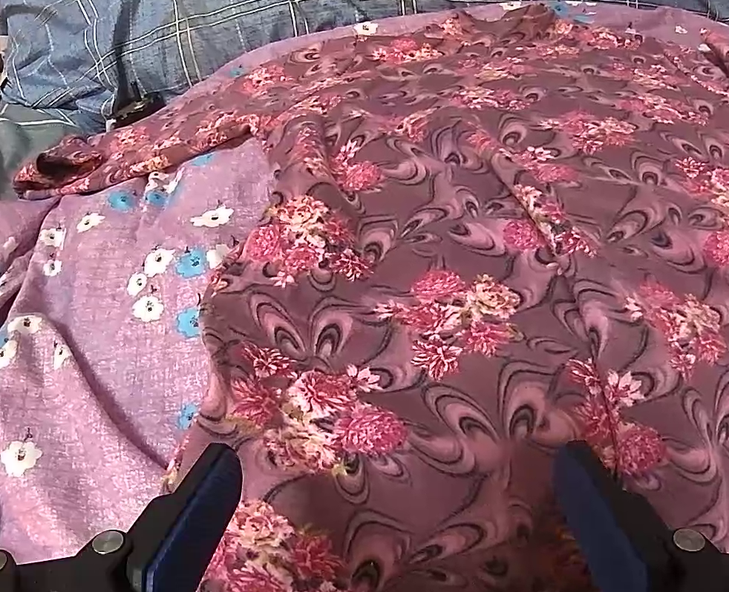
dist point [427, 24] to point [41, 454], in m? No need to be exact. 0.59 metres or so.
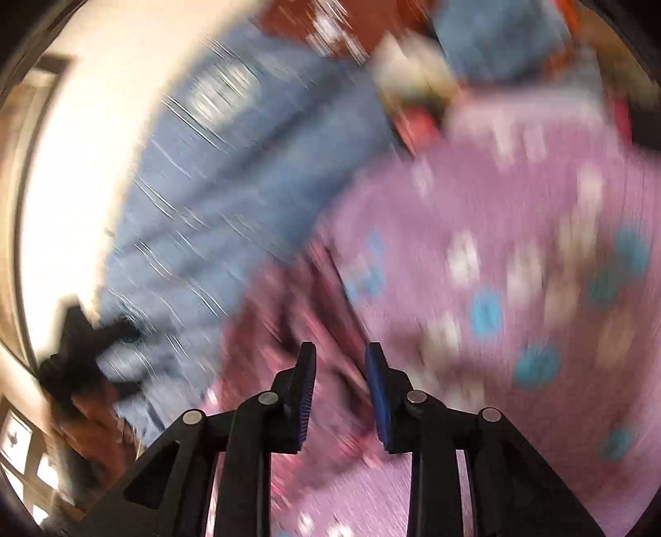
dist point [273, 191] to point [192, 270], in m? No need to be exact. 0.20 metres or so.
